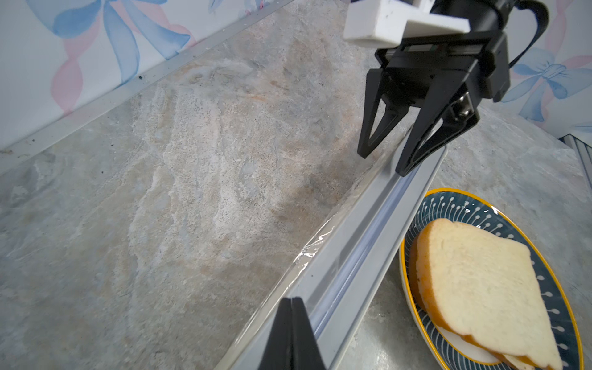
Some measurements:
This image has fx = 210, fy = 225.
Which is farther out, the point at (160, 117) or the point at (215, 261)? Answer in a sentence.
In this photo, of the point at (160, 117) and the point at (215, 261), the more distant one is the point at (160, 117).

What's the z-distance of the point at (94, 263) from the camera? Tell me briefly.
The depth of the point at (94, 263) is 6.4 inches.

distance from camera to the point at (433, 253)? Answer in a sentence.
From where the picture was taken, the point at (433, 253) is about 7.7 inches away.

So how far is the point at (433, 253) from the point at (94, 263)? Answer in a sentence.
The estimated distance from the point at (94, 263) to the point at (433, 253) is 11.5 inches.

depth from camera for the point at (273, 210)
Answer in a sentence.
The distance between the lens and the point at (273, 210) is 8.7 inches.

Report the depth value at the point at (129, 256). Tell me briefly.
The camera depth at the point at (129, 256) is 6.7 inches.

